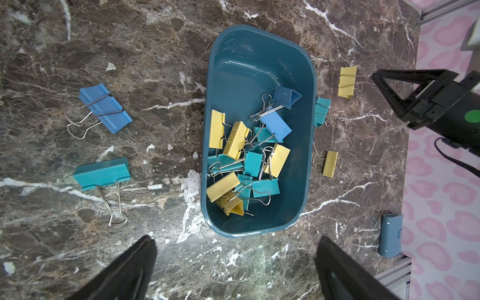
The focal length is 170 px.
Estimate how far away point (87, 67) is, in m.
0.195
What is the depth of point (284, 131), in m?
0.271
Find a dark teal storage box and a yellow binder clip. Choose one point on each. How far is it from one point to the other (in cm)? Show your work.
Dark teal storage box: at (255, 60), depth ≈ 26.3 cm
Yellow binder clip: at (235, 143), depth ≈ 25.0 cm
Offset in the image plane ≈ 12.5 cm
Depth offset = 26.3 - 25.0 = 1.3 cm
Total distance = √(offset in the image plane² + depth offset²) = √(12.5² + 1.3²) = 12.6 cm
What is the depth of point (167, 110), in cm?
23.2
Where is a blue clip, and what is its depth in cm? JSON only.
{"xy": [285, 96], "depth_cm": 26.5}
